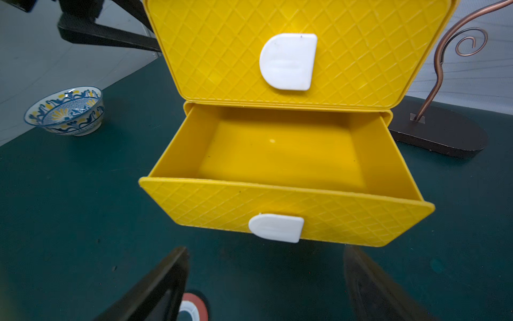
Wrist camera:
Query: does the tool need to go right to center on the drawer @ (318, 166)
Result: yes
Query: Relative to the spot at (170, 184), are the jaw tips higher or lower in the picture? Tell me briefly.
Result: In the picture, the jaw tips appear lower than the spot at (170, 184).
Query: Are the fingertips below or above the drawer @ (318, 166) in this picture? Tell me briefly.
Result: In the picture, the fingertips are below the drawer @ (318, 166).
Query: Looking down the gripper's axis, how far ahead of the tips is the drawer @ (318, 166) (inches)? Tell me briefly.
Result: Approximately 4.6 inches.
